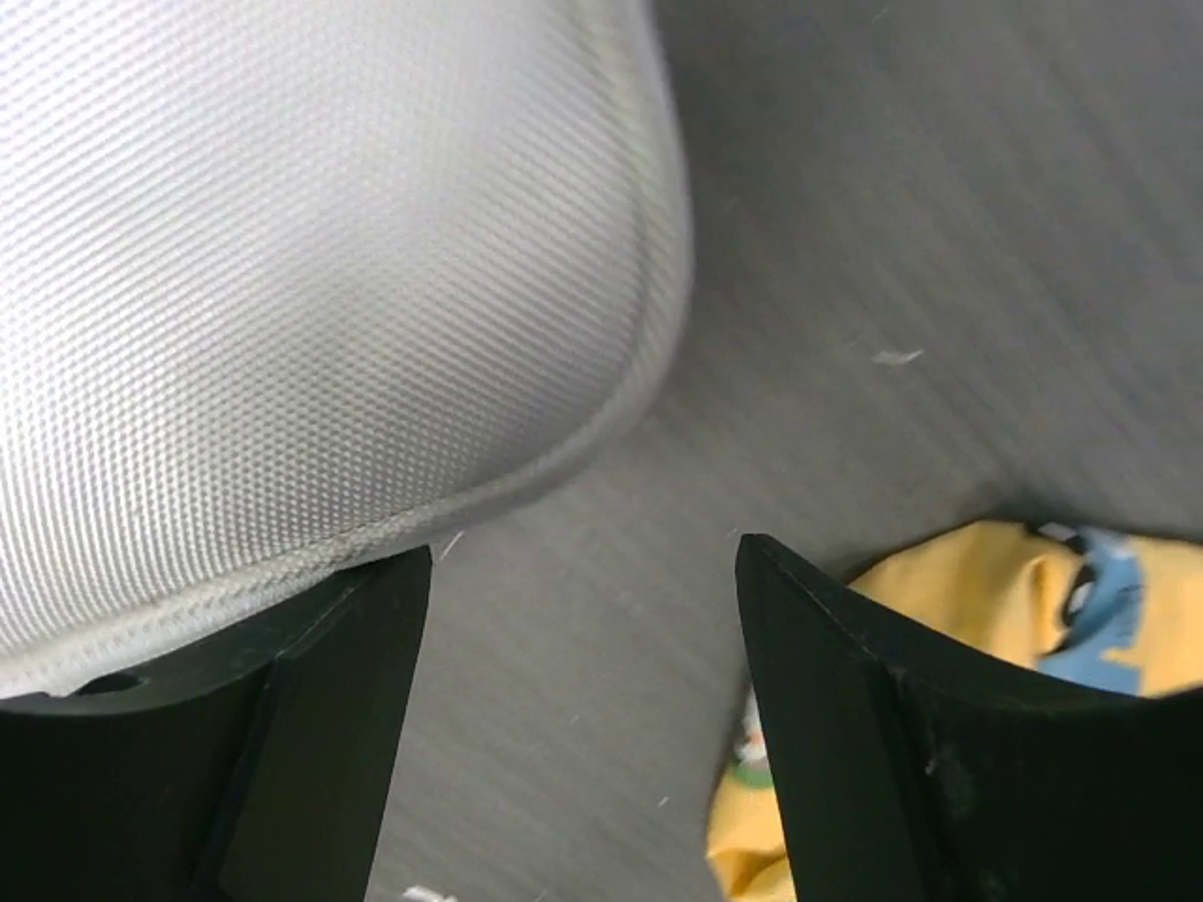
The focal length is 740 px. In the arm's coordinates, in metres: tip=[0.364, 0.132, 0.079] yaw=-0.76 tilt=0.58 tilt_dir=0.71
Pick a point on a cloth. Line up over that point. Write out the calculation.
Cloth: at (1096, 609)
Going straight down, the gripper lands at: (568, 455)
Error right in the picture ≈ 0.148 m
Error up in the picture ≈ -0.040 m
Picture right, in the arm's axes = (cos(yaw), sin(yaw)) = (cos(-0.76), sin(-0.76)) = (0.725, -0.689)
Picture up, in the arm's axes = (-sin(yaw), cos(yaw)) = (0.689, 0.725)
Move = error right × picture right + error up × picture up = 0.148 × (0.725, -0.689) + (-0.040) × (0.689, 0.725) = (0.080, -0.131) m
Target = tip + move = (0.364, 0.132) + (0.080, -0.131) = (0.444, 0.001) m
Length of the move = √(0.080² + (-0.131)²) = 0.153 m
Already lined up (within 0.02 m)? 0.153 ≥ 0.02, so no
